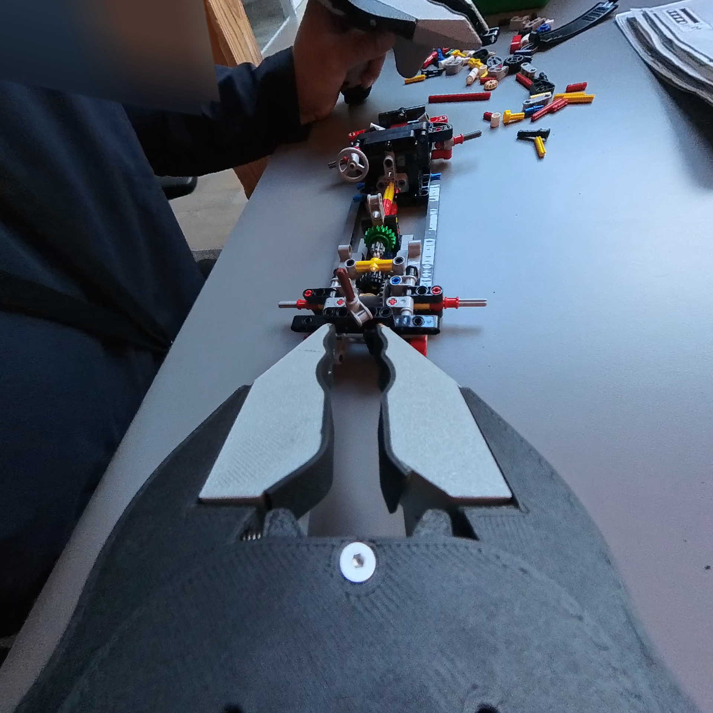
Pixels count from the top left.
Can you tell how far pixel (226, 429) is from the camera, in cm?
8 cm
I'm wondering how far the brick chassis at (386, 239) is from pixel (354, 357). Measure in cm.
8 cm
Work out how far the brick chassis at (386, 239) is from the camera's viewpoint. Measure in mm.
201 mm
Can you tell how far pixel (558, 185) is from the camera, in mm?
222 mm
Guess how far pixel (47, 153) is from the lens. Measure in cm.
18 cm
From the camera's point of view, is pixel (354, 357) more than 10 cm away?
Yep
